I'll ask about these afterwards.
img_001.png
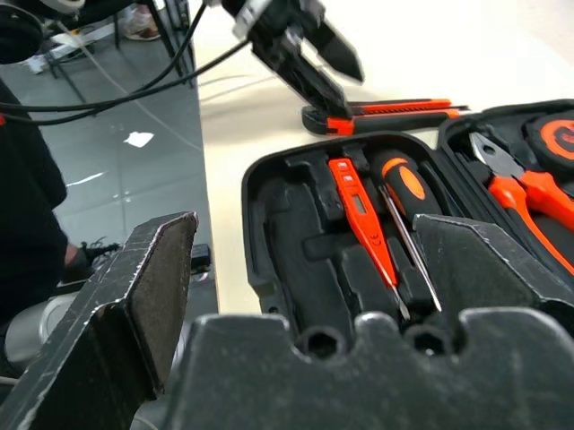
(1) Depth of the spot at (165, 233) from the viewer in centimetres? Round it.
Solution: About 8 centimetres from the camera.
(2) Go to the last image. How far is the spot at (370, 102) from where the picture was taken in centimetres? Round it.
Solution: Roughly 31 centimetres from the viewpoint.
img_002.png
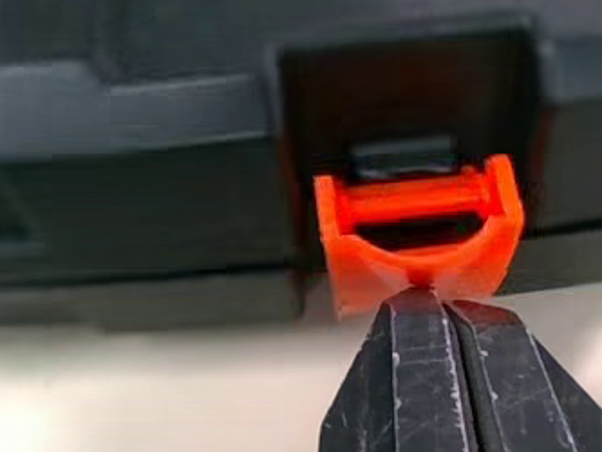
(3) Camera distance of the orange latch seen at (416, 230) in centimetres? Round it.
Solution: About 10 centimetres from the camera.
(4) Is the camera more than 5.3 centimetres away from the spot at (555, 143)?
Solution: Yes.
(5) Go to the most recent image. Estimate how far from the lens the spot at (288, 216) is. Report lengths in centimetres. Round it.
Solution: The camera is 10 centimetres from the spot at (288, 216).
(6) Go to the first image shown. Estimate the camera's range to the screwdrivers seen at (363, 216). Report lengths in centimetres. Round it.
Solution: Somewhere near 23 centimetres.
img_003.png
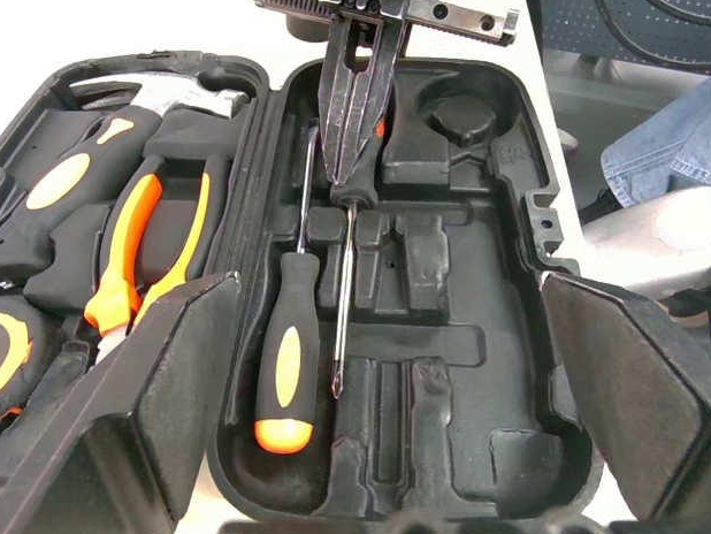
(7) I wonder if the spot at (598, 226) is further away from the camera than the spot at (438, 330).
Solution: Yes.
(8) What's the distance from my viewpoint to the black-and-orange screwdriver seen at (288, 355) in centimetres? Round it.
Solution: It's 17 centimetres away.
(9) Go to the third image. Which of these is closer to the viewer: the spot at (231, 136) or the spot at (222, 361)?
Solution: The spot at (222, 361) is closer.
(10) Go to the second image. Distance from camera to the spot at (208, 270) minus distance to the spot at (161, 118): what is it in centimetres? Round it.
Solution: By about 2 centimetres.
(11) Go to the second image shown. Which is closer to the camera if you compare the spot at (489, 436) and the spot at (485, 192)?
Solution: I'd say the spot at (489, 436).
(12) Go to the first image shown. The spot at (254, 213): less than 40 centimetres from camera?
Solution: Yes.
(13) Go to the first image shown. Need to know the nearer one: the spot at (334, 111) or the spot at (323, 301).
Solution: the spot at (323, 301)
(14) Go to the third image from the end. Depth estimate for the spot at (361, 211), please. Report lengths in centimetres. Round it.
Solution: 23 centimetres, roughly.
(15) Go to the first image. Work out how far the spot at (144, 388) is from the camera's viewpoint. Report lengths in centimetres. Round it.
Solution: 7 centimetres from the camera.
